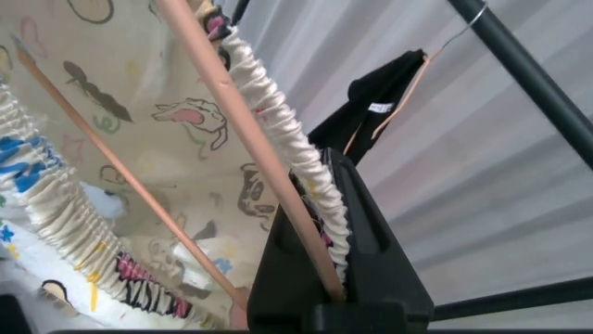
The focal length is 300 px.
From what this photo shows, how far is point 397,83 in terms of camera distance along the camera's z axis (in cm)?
43.5

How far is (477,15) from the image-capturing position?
33.7 centimetres

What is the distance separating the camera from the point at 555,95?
0.313 meters

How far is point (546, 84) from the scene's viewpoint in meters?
0.316

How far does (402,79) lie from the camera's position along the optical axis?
1.423ft
